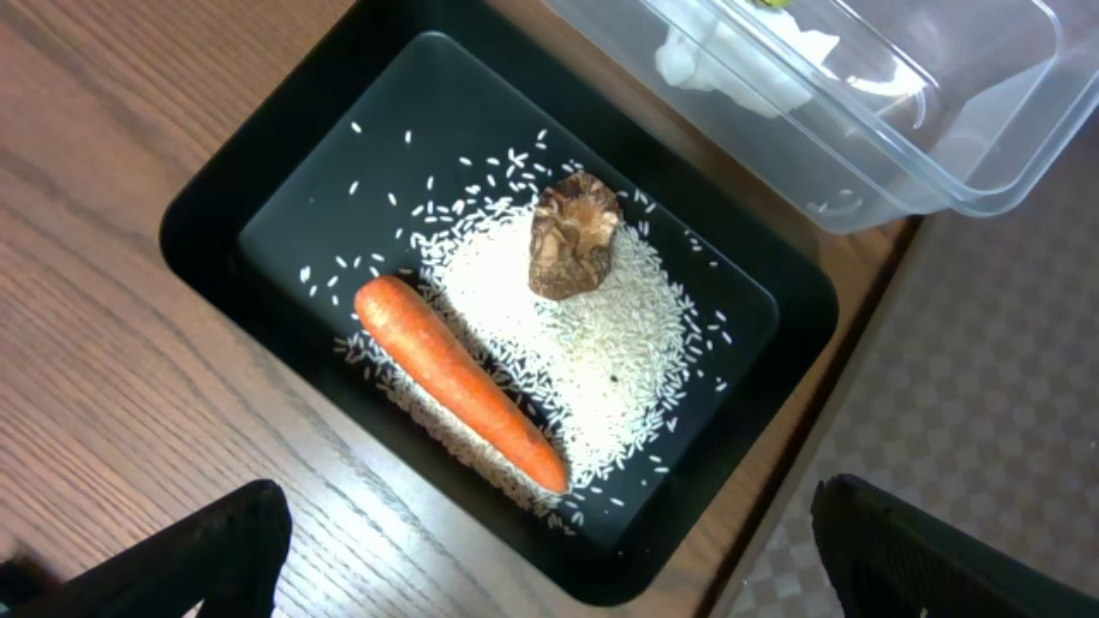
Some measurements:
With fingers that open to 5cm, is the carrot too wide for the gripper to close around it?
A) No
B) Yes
A) No
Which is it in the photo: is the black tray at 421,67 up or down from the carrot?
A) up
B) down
A) up
